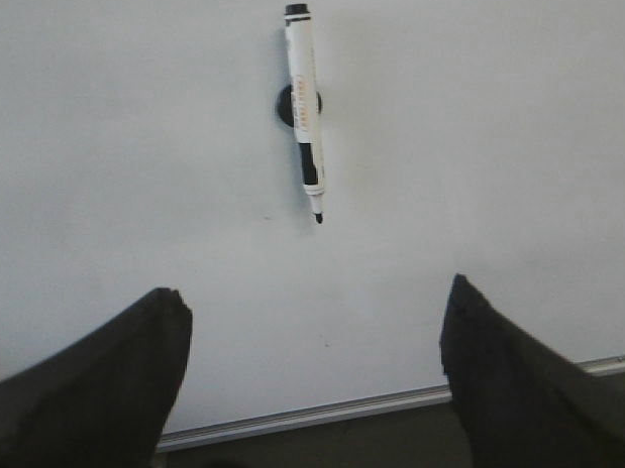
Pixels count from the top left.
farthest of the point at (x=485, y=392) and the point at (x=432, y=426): The point at (x=432, y=426)
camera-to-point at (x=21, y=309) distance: 36.4 cm
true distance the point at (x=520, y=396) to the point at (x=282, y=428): 36.7 cm
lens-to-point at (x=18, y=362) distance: 38.1 cm
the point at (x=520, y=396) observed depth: 8.3 cm
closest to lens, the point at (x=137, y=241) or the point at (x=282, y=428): The point at (x=137, y=241)
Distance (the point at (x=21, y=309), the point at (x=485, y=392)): 36.1 cm
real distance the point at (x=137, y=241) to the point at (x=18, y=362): 13.7 cm
